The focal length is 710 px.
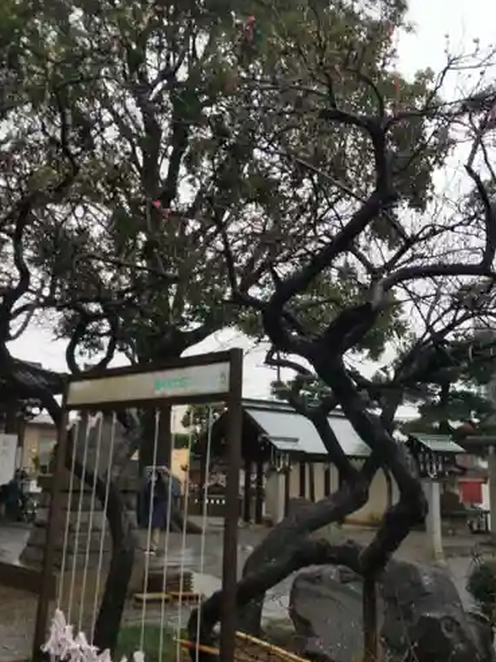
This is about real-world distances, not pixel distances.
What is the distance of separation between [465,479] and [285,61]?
23699 mm

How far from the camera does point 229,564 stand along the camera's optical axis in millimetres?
3487

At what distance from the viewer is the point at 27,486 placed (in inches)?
838

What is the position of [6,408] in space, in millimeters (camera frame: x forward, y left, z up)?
(18769, 6253, -1994)

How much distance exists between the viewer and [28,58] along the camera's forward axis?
6715 mm

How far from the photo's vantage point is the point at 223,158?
6825 mm

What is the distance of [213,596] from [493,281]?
3.04 metres

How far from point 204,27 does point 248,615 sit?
6310 millimetres

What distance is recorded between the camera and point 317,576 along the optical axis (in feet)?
21.2

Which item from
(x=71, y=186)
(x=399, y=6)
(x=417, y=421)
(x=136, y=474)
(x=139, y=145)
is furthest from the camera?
(x=417, y=421)

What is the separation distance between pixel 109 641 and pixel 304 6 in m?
4.91

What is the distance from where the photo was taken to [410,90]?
661 centimetres

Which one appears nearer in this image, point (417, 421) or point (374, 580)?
point (374, 580)

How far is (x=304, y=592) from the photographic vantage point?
6.35 m

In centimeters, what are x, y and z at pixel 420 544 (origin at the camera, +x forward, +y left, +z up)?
(1678, -407, -503)

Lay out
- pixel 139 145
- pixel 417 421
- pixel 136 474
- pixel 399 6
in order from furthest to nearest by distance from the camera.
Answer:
pixel 417 421 → pixel 136 474 → pixel 139 145 → pixel 399 6

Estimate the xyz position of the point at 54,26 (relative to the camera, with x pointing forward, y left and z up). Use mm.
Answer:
(7621, 2066, 3256)

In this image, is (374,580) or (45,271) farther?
(45,271)

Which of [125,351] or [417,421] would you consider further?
[417,421]

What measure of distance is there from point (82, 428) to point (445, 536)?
50.2 feet

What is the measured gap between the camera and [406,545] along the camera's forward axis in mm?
16561

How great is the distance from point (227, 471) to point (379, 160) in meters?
1.88

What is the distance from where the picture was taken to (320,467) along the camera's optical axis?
21908 mm
